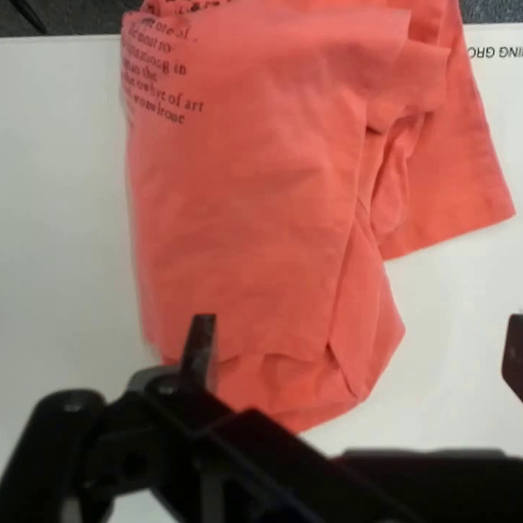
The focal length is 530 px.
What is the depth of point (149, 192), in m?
0.346
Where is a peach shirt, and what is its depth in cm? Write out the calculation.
Pixel: (253, 189)
Endpoints: (131, 222), (511, 197)
Size in the image = sqrt((511 - 131)^2 + (222 - 197)^2) = 381 px
Actual size: about 26.0 cm
Depth = focal length * actual size / size in the image = 530 * 26.0 / 381 = 36.2 cm
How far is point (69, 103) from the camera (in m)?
0.351
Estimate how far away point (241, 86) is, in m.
0.312
